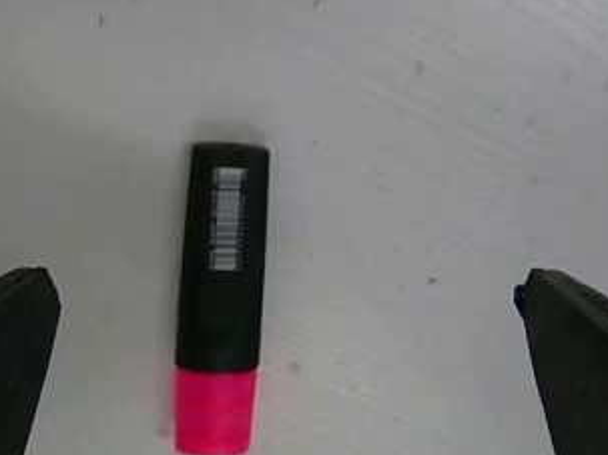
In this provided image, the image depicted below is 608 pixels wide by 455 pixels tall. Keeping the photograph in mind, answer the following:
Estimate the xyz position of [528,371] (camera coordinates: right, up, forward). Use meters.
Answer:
(0.083, -0.053, 0.288)

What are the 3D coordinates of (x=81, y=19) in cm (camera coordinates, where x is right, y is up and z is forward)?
(-6.5, 6.1, 22.8)

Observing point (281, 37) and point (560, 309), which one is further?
point (281, 37)

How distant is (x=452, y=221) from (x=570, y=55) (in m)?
0.067

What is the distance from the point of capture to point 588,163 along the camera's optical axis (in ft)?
0.870

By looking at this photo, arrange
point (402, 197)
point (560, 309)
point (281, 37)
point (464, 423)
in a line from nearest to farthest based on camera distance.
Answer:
point (560, 309)
point (281, 37)
point (402, 197)
point (464, 423)

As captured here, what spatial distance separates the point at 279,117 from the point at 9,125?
0.267 feet

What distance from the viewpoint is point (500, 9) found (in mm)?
244

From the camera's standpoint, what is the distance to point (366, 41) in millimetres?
241

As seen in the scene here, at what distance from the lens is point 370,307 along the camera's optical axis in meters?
0.271

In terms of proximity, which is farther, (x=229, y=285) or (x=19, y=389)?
(x=229, y=285)

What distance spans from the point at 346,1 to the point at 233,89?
4.3 centimetres

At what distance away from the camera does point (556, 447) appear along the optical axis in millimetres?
135

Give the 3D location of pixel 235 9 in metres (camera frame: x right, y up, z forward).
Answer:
(-0.020, 0.065, 0.233)

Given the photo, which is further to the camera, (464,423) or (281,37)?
(464,423)

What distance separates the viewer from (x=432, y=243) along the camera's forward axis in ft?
0.874

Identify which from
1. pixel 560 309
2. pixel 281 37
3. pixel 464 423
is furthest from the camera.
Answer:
pixel 464 423

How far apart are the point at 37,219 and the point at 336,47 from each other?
10.7 centimetres

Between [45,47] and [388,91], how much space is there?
0.343 feet

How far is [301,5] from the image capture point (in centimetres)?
23.5

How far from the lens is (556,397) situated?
0.133m

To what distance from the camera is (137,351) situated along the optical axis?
0.264 meters

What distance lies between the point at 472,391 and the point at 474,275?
4.6 centimetres
